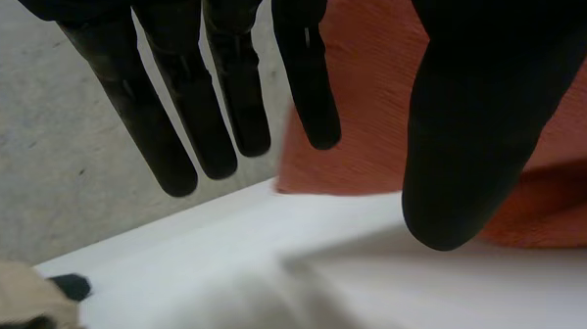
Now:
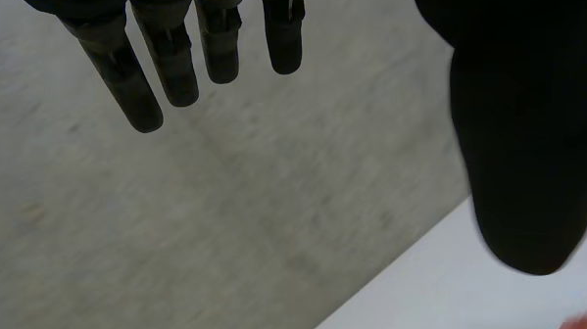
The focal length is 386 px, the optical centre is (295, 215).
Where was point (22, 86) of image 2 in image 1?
out of view
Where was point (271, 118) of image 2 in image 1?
out of view
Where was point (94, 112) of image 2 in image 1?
out of view
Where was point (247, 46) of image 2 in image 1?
out of view
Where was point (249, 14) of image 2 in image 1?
out of view
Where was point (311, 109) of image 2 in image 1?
out of view
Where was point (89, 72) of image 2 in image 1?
out of view
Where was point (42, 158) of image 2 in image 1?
out of view
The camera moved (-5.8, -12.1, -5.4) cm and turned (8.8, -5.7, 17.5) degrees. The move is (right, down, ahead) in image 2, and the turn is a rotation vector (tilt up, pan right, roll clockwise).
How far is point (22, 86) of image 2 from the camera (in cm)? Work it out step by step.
Same point in image 1: out of view, so can't triangulate
Depth by eye ≈ 56.9 cm
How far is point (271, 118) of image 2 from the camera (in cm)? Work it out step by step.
Same point in image 1: out of view, so can't triangulate
Depth by eye ≈ 66.8 cm
